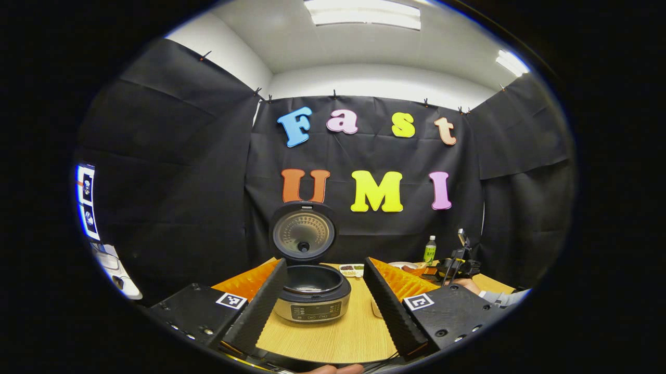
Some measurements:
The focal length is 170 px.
Q: Find the distance between the rice cooker at (312, 298) and the camera.
1. 11.9 in 2. 18.7 in 3. 7.5 in 4. 4.8 in
A: 1
Q: Order the spot at pixel (318, 258) and the spot at pixel (445, 224) by distance to the camera: which is closest?
1. the spot at pixel (318, 258) 2. the spot at pixel (445, 224)
A: 1
Q: What's the depth of the spot at pixel (453, 104) in this frame?
1. 44.2 in 2. 83.2 in
A: 1
Q: Is the separation between the spot at pixel (388, 201) and the camera under 95 in?
1. Yes 2. No
A: 1
Q: What's the distance to the spot at pixel (233, 94) from the camera position?
1. 15.7 in 2. 30.7 in 3. 8.0 in
A: 2
Q: Find the depth of the spot at pixel (387, 85).
1. 57.5 in 2. 87.7 in
A: 1
